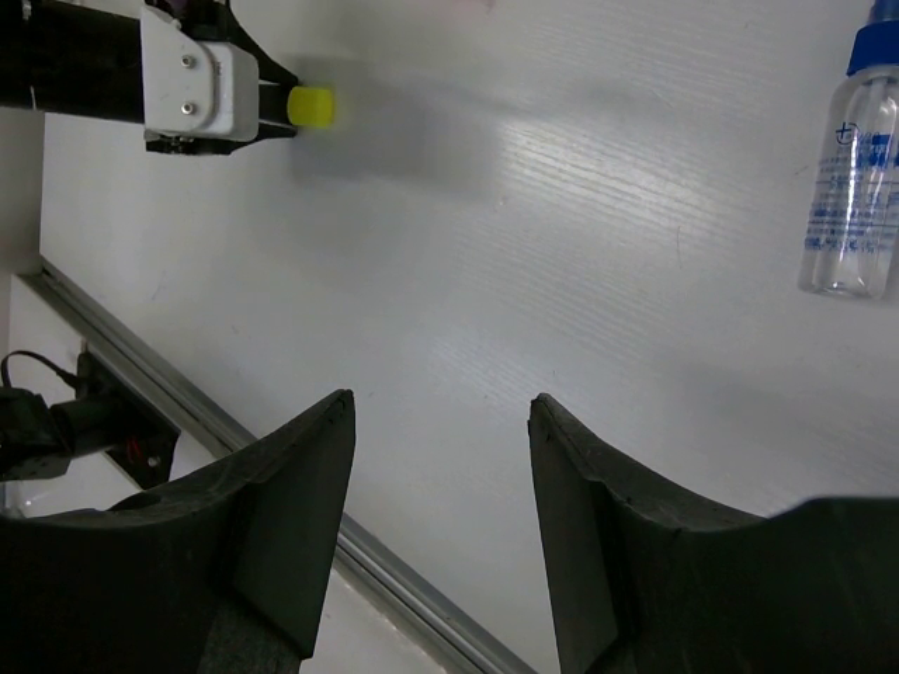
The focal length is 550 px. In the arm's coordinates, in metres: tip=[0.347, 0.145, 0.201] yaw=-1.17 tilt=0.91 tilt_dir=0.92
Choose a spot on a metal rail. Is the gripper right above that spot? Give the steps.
Metal rail: pixel (423, 590)
Where the gripper would land: (632, 334)
Offset right in the picture ≈ -0.152 m
Offset up in the picture ≈ -0.206 m
Picture right, in the arm's axes = (cos(yaw), sin(yaw)) = (cos(-1.17), sin(-1.17)) = (0.390, -0.921)
Picture up, in the arm's axes = (-sin(yaw), cos(yaw)) = (0.921, 0.390)
Move = offset right × picture right + offset up × picture up = -0.152 × (0.390, -0.921) + (-0.206) × (0.921, 0.390) = (-0.249, 0.060) m
New position = tip + move = (0.347, 0.145) + (-0.249, 0.060) = (0.098, 0.205) m
Distance to move = √((-0.249)² + 0.060²) = 0.256 m
Lined up (within 0.02 m)? 0.256 ≥ 0.02, so no
